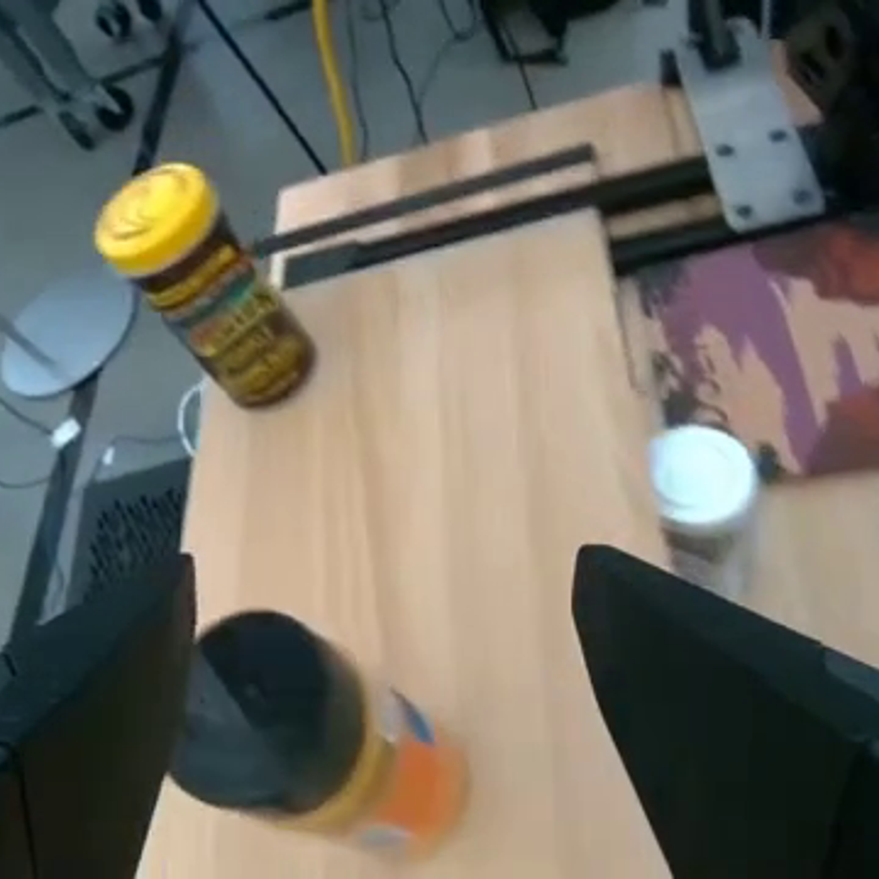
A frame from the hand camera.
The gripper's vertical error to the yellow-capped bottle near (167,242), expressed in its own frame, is 0.027 meters up.
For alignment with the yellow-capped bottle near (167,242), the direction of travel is left.
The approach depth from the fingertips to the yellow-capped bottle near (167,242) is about 0.202 meters.
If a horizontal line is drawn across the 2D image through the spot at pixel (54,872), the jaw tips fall above it.
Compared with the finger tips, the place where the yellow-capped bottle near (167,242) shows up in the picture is higher.
